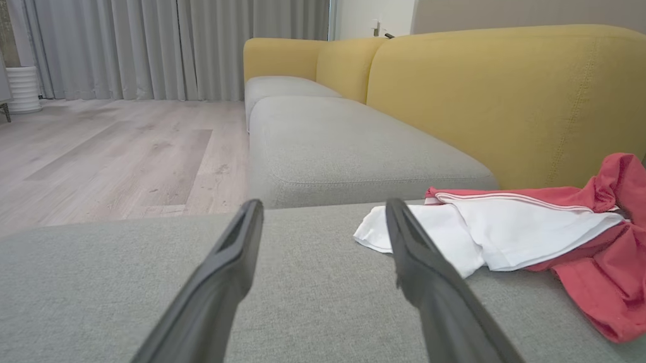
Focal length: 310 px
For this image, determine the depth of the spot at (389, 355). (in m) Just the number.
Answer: 0.21
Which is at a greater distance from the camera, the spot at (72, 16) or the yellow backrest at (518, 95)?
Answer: spot at (72, 16)
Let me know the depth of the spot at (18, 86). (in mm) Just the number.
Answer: 2254
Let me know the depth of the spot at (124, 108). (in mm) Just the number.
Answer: 2712
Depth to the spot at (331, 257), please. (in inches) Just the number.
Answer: 12
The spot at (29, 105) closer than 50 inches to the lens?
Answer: Nope.
